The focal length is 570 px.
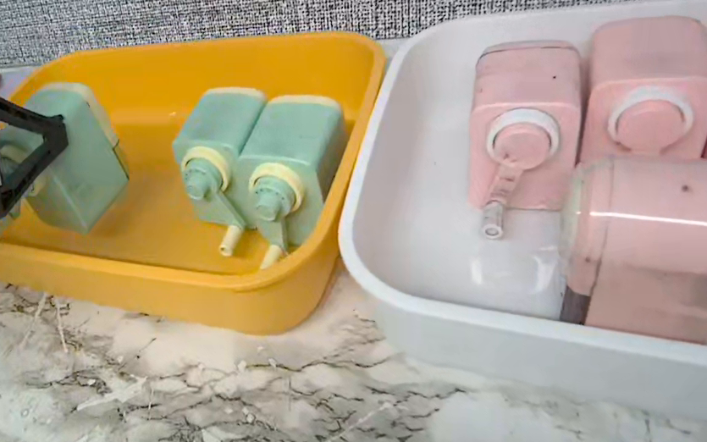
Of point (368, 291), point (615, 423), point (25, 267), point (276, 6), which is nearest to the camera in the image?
point (368, 291)

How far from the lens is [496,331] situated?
0.28 metres

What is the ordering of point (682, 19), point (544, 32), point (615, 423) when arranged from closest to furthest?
point (615, 423), point (682, 19), point (544, 32)

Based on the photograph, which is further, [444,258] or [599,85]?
[444,258]

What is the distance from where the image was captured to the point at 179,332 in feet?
1.23

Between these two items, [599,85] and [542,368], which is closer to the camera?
[542,368]

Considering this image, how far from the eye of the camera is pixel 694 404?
293mm

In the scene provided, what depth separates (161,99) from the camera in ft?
1.77

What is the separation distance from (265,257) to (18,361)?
0.649ft

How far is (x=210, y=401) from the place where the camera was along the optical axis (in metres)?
0.34

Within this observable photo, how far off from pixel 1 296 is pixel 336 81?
12.78 inches

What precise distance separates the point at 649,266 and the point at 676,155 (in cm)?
10.9

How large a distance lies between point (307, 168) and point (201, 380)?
5.57 inches

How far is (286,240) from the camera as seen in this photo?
1.282 ft

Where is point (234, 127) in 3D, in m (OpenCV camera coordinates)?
(-0.082, -0.060, 0.381)

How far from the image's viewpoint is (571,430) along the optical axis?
320 millimetres

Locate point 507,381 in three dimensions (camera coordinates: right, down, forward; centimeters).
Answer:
(7.4, 7.9, 33.9)

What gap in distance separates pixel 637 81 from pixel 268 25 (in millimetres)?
400

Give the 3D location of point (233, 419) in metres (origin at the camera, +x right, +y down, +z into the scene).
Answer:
(-0.072, 0.109, 0.331)

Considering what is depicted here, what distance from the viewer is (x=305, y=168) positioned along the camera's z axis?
0.36 metres

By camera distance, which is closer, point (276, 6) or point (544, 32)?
point (544, 32)

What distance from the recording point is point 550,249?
39.4 cm

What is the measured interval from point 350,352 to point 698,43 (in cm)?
24.5
